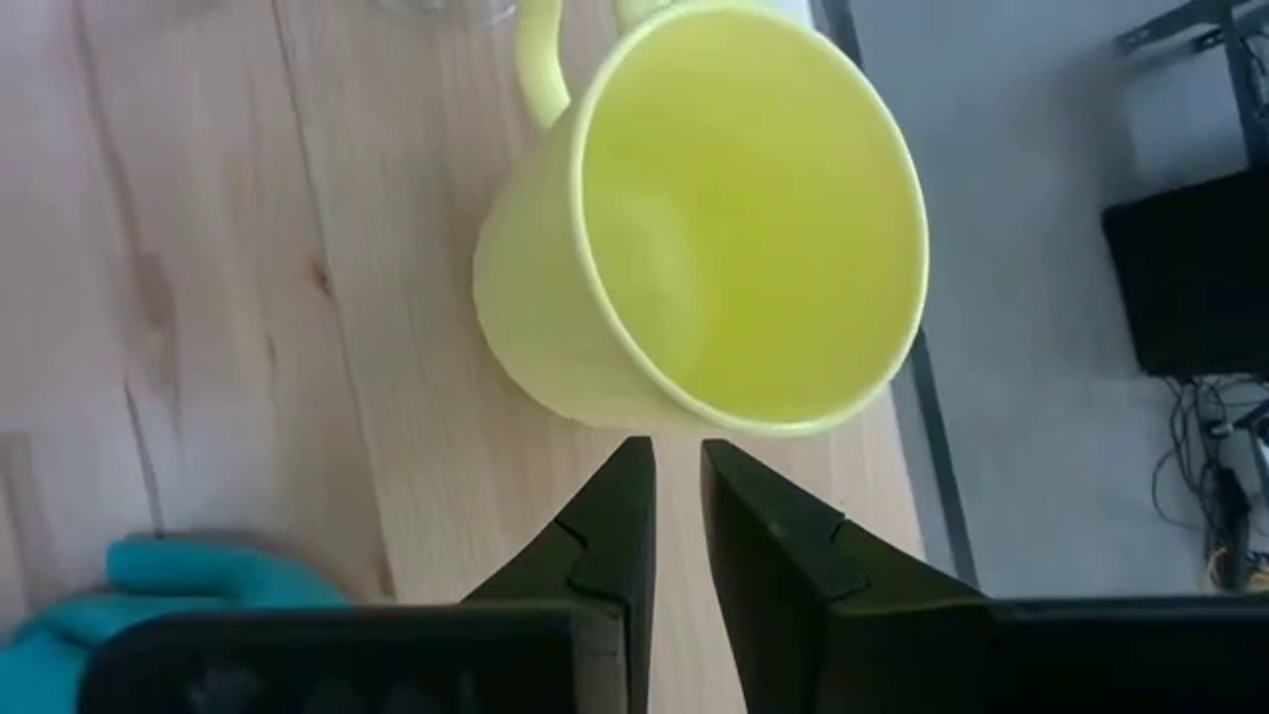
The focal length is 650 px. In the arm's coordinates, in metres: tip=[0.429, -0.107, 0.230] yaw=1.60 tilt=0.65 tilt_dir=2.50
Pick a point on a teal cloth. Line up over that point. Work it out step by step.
Teal cloth: at (173, 576)
Where the gripper would land: (535, 453)
Offset right in the image ~ -0.109 m
Offset up in the image ~ -0.050 m
Image right, in the arm's axes = (cos(yaw), sin(yaw)) = (cos(1.60), sin(1.60)) = (-0.029, 1.000)
Image up, in the arm's axes = (-sin(yaw), cos(yaw)) = (-1.000, -0.029)
Move = offset right * image right + offset up * image up = -0.109 * (-0.029, 1.000) + (-0.050) * (-1.000, -0.029) = (0.053, -0.108) m
New position = tip + move = (0.429, -0.107) + (0.053, -0.108) = (0.482, -0.215) m
Length of the move = sqrt(0.053**2 + (-0.108)**2) = 0.120 m
Lined up to begin with (within 0.02 m)? 0.120 >= 0.02, so no
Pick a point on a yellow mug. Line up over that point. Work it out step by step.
Yellow mug: at (702, 250)
Where the gripper would land: (535, 453)
Offset right in the image ~ 0.038 m
Offset up in the image ~ 0.058 m
Image right, in the arm's axes = (cos(yaw), sin(yaw)) = (cos(1.60), sin(1.60)) = (-0.029, 1.000)
Image up, in the arm's axes = (-sin(yaw), cos(yaw)) = (-1.000, -0.029)
Move = offset right * image right + offset up * image up = 0.038 * (-0.029, 1.000) + 0.058 * (-1.000, -0.029) = (-0.059, 0.036) m
New position = tip + move = (0.429, -0.107) + (-0.059, 0.036) = (0.370, -0.071) m
Length of the move = sqrt((-0.059)**2 + 0.036**2) = 0.069 m
Lined up to begin with (within 0.02 m)? 0.069 >= 0.02, so no
